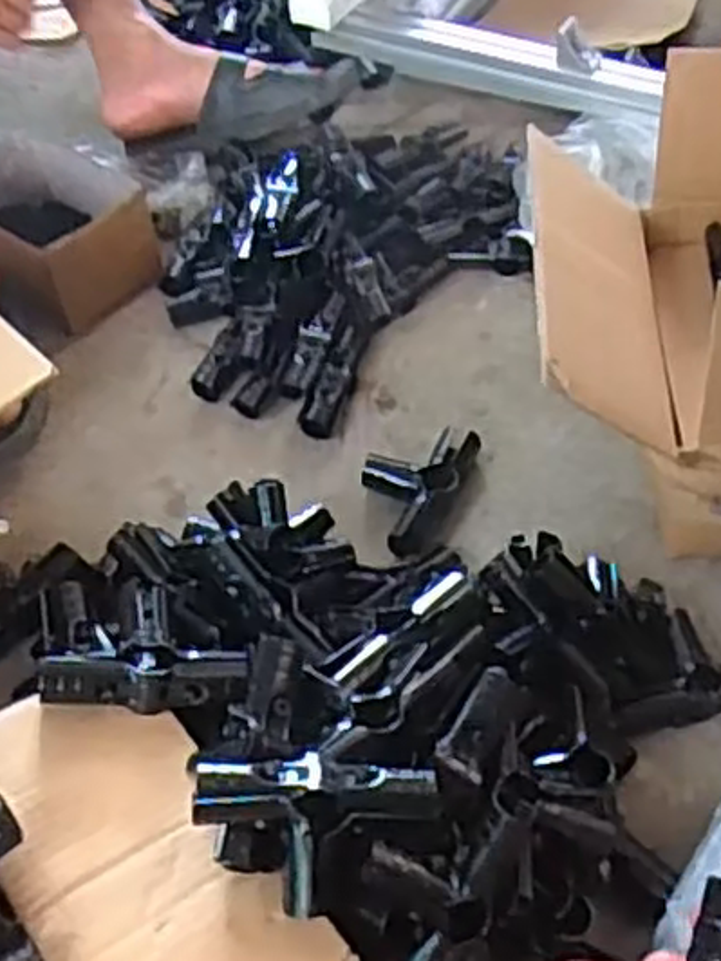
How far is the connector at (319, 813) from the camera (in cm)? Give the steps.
Edges: (192, 816), (439, 816)
Physical span ≈ 13.5 cm
Apparent span = 439 - 192 = 247 px
Focal length ≈ 1140 px
Depth = focal length * physical span / apparent span = 1140 * 13.5 / 247 = 62.3 cm
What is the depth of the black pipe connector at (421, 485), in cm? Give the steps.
Edges: (361, 483), (481, 442)
Physical span ≈ 11.0 cm
Apparent span = sqrt((481 - 361)^2 + (483 - 442)^2) = 127 px
Depth = focal length * physical span / apparent span = 1140 * 11.0 / 127 = 98.7 cm
